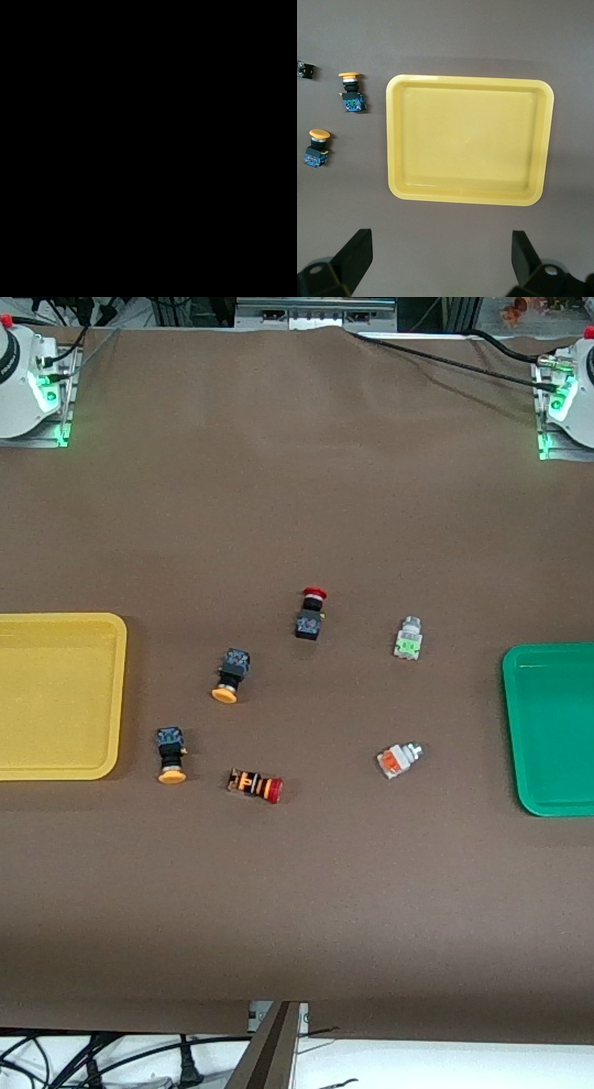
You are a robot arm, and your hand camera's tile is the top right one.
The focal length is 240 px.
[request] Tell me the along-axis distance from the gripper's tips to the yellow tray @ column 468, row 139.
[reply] 0.366 metres
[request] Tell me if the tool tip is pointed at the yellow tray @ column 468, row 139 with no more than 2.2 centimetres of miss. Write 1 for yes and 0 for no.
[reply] 0
